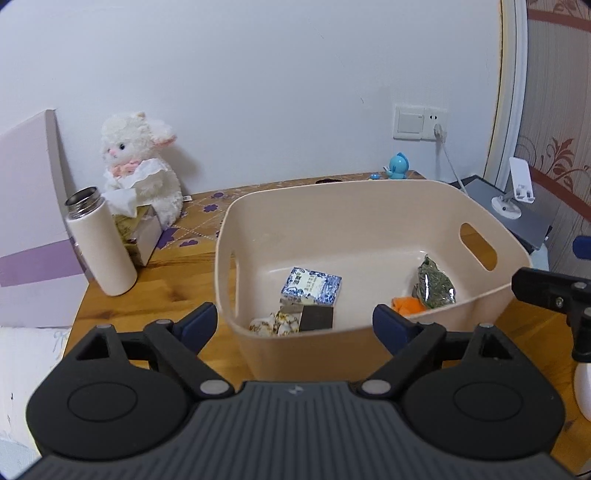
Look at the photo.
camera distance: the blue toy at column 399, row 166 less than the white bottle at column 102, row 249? nope
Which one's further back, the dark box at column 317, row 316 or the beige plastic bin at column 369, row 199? the beige plastic bin
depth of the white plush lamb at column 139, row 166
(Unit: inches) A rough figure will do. 16 in
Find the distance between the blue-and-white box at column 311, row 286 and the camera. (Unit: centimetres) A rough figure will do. 32 cm
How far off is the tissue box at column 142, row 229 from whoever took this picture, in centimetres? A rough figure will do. 40 cm
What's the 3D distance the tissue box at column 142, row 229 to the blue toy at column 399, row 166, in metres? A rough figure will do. 0.54 m
